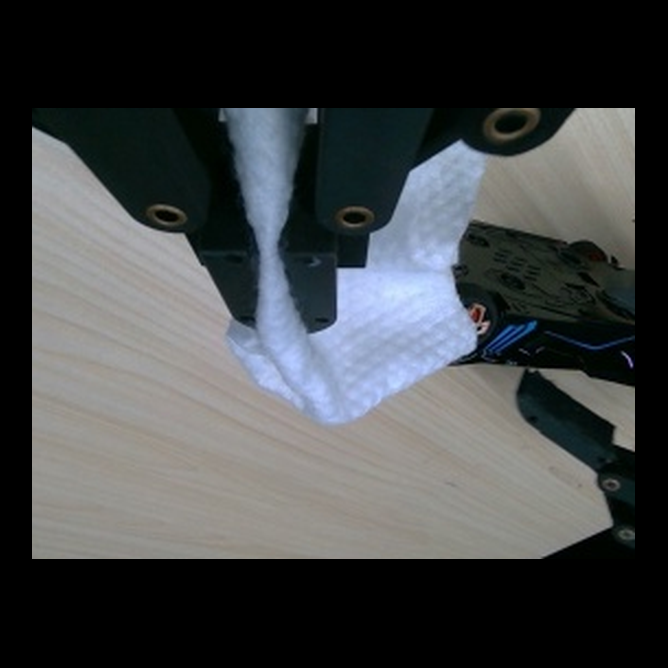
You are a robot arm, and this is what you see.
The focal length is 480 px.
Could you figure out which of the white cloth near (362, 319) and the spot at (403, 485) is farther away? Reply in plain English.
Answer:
It would be the spot at (403, 485).
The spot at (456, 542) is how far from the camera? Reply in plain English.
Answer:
43 centimeters or so.
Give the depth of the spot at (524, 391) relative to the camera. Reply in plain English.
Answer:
Roughly 18 centimeters from the viewpoint.
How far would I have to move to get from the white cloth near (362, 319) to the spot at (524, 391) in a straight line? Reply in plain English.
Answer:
Around 9 centimeters.
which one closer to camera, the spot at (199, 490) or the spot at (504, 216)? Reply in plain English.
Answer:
That would be the spot at (504, 216).
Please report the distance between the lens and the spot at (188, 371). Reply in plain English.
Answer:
23 centimeters.
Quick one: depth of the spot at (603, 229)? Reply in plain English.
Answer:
21 centimeters or so.
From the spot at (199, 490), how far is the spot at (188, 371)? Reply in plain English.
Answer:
The distance is about 11 centimeters.
